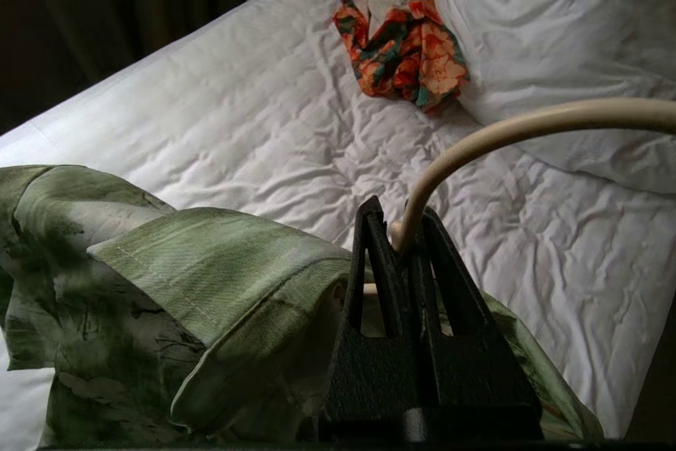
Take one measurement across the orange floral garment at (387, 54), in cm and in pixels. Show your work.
True size ≈ 22.8 cm
Endpoints: (353, 68), (448, 30)
Apparent size = √((448 − 353)² + (68 − 30)²) = 102 px
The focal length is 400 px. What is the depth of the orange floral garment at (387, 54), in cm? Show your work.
Depth = focal length × true size / apparent size = 400 × 22.8 / 102 = 89.4 cm
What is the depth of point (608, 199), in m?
0.889
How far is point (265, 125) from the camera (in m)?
0.827
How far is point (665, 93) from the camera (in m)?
0.806
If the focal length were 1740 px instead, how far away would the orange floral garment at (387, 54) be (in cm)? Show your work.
Depth = focal length × true size / apparent size = 1740 × 22.8 / 102 = 388.9 cm
